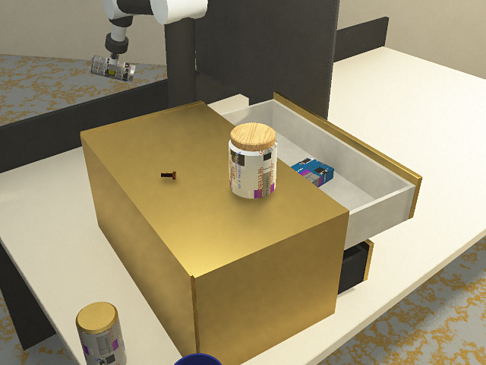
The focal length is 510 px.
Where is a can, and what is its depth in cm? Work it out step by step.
Location: (101, 334)
Endpoints: (80, 339), (121, 331)
Span in pixels = √((121 − 80)² + (339 − 331)²) = 42 px
Actual span ≈ 6.3 cm
Distance from the camera = focal length × actual span / span in pixels = 510 × 6.3 / 42 = 76.5 cm
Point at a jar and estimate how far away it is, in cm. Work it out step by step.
Location: (252, 160)
Endpoints: (252, 123), (252, 198)
Span in pixels = 198 − 123 = 75 px
Actual span ≈ 12.6 cm
Distance from the camera = focal length × actual span / span in pixels = 510 × 12.6 / 75 = 85.7 cm
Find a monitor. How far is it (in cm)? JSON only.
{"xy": [270, 49], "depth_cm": 134.2}
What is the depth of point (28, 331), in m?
1.68
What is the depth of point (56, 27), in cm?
385.9
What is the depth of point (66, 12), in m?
3.78
